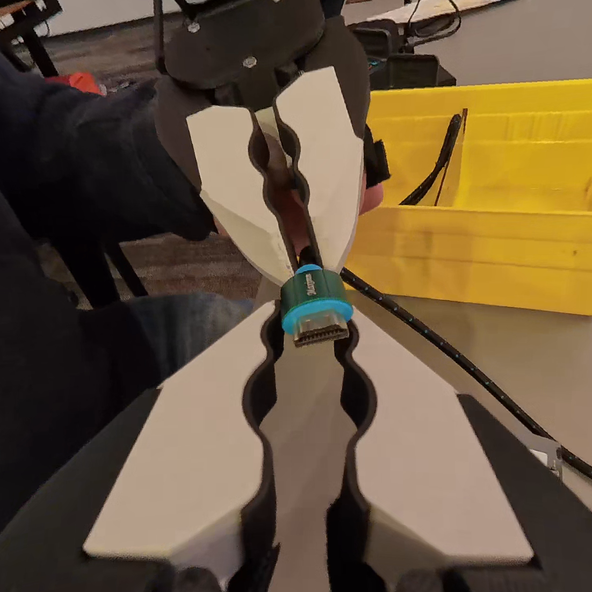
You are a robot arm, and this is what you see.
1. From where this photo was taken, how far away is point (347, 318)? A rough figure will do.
about 0.12 metres
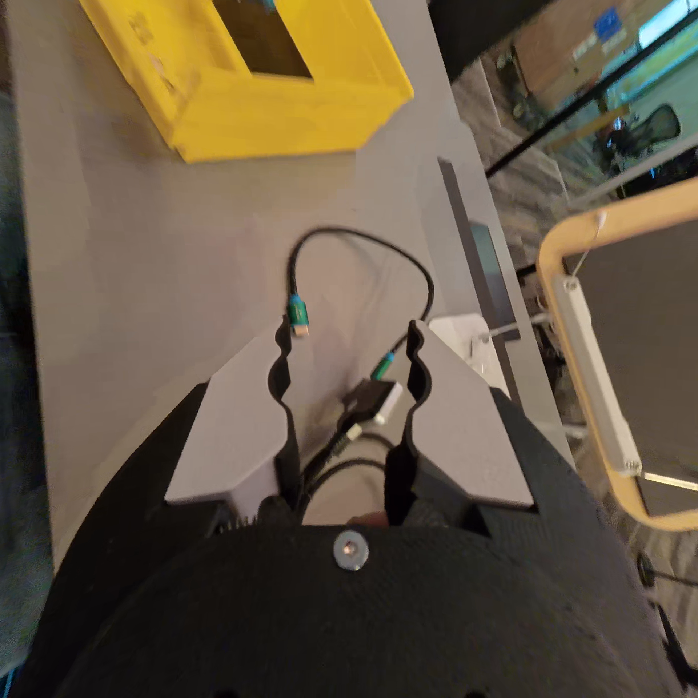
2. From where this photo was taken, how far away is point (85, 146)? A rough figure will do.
about 0.25 metres
